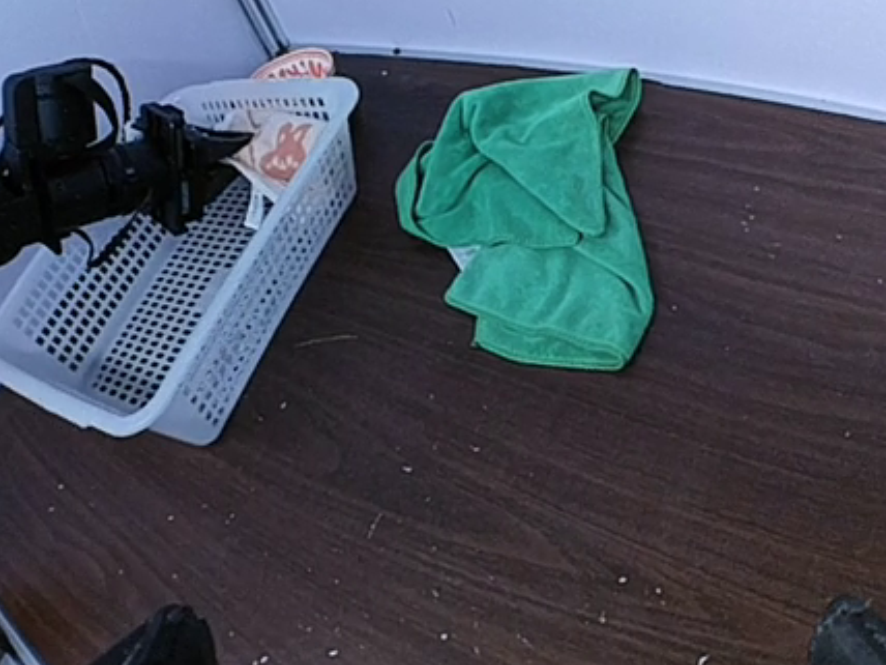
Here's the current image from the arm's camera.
would the green towel be more than 36 centimetres across
Yes or no?
=> No.
Guess how far the basket is from the lens. Reply in plain English.
=> From the look of it, the basket is 58 centimetres from the camera.
Looking at this photo, what's the depth of the green towel? Reply in plain English.
=> From the lens, the green towel is about 54 centimetres away.
